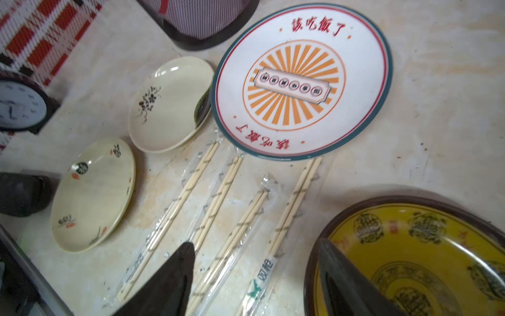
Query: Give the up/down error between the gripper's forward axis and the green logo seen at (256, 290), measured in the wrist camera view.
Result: It's 9.4 cm down.
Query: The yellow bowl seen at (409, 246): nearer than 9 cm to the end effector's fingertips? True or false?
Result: False
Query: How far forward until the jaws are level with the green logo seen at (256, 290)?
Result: 3.4 cm or so.
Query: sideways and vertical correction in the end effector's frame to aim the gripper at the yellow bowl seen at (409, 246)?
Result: The gripper should go 12.4 cm right and 3.6 cm down.
